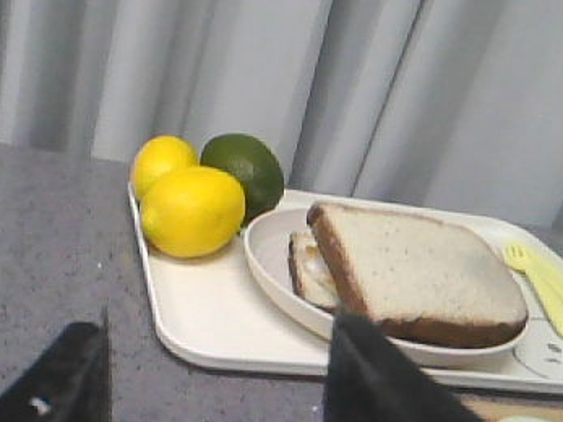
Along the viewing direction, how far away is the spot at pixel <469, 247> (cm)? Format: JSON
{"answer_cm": 57}
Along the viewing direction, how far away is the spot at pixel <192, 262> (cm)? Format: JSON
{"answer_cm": 56}
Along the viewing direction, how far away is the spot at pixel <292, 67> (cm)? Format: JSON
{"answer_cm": 70}
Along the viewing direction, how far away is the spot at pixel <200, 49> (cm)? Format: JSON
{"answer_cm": 72}
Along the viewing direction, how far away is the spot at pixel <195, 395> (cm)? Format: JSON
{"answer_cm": 42}
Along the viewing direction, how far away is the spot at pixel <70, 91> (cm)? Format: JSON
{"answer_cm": 70}
